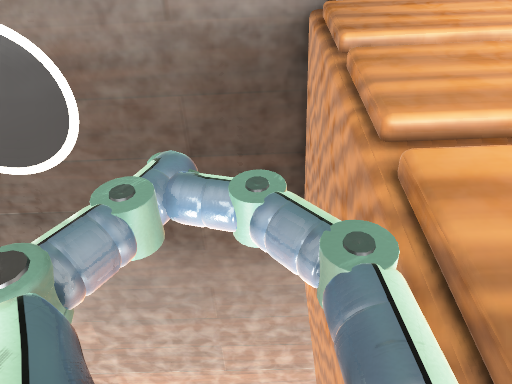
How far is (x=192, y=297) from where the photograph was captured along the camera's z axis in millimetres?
1104

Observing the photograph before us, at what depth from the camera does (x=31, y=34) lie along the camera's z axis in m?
0.703

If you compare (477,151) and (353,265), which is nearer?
(353,265)

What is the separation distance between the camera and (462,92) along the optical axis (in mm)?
347

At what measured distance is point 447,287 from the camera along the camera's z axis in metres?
0.215

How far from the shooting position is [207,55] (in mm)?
723

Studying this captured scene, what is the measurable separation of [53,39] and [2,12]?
82 mm

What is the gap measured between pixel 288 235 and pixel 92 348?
1.350 m

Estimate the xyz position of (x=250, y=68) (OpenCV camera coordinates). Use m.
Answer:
(-0.010, -0.215, 0.737)

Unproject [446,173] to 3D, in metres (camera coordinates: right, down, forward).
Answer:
(0.116, -0.011, 0.257)

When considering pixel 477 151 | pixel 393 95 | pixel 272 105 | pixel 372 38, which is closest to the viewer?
pixel 477 151

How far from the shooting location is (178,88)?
0.759 meters

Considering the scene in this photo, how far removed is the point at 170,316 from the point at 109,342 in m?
0.227

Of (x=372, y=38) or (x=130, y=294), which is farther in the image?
(x=130, y=294)

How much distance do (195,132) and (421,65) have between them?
49.5 cm

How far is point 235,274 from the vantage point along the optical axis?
105.1 cm

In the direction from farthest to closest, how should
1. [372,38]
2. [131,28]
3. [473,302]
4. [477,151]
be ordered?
[131,28] > [372,38] > [477,151] > [473,302]

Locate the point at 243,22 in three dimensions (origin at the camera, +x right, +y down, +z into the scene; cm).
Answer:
(-2.0, -27.7, 69.1)

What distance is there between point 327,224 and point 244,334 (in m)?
1.202

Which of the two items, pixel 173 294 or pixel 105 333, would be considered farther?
pixel 105 333

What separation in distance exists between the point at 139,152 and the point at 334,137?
0.492 meters

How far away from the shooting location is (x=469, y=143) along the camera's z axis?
1.066 feet

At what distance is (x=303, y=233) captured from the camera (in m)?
0.066
